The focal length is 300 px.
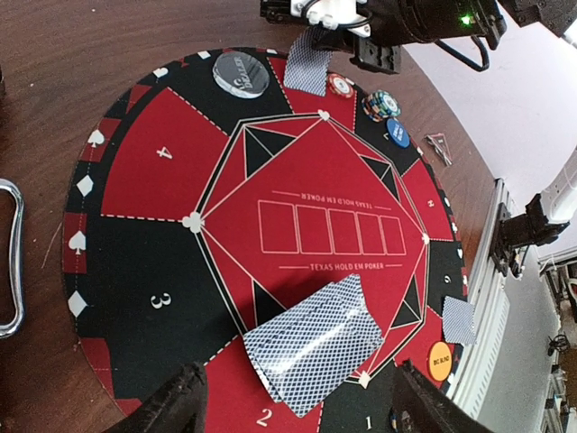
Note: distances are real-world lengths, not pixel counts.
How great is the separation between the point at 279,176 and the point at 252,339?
0.15 metres

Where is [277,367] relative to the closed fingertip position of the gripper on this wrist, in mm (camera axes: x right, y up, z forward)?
(-15, -46, 100)

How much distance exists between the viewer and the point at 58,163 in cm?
17.5

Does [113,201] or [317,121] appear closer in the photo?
[113,201]

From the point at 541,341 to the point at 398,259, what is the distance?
0.60 m

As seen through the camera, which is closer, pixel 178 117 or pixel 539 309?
pixel 178 117

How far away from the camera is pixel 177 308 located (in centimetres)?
19.4

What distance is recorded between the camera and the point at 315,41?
0.30 metres

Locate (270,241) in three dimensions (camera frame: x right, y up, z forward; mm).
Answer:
(-23, -13, 250)

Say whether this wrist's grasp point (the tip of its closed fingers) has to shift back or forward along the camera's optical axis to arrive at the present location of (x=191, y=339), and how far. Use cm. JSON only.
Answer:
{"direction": "forward", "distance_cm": 9.8}

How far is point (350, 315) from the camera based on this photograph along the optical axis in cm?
24.0

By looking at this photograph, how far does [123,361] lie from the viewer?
6.36 inches

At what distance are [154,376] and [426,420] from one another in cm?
17.3

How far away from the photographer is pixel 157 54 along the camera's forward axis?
9.77 inches

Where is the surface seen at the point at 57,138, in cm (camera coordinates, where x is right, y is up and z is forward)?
(-18.6, 6.7, 17.8)

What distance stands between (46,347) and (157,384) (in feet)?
0.26

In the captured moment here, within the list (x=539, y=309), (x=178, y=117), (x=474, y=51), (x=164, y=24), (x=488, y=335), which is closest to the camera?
(x=178, y=117)

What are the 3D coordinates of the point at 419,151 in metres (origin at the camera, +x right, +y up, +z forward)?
(0.192, 0.117, 0.442)

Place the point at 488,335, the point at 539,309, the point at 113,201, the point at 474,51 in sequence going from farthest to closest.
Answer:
the point at 539,309
the point at 474,51
the point at 488,335
the point at 113,201

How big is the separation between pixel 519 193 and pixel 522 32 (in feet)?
1.34

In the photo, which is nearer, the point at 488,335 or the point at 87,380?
the point at 87,380

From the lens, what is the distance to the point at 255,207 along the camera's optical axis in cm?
25.4

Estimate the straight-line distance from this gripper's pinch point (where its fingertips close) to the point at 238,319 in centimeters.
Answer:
13.0

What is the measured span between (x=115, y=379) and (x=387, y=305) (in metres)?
0.26

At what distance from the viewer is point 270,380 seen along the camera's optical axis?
0.19 metres

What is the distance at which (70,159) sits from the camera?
182 mm

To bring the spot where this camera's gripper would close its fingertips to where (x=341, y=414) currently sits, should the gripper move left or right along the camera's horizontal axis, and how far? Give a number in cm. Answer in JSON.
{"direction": "right", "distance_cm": 3.8}
